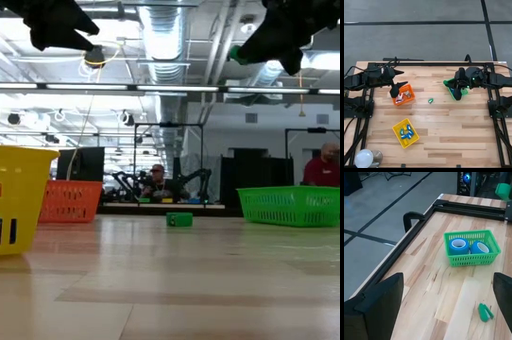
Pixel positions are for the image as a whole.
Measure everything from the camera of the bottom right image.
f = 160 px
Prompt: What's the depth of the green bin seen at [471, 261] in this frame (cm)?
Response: 47.6

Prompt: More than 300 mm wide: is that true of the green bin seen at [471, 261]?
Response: nope

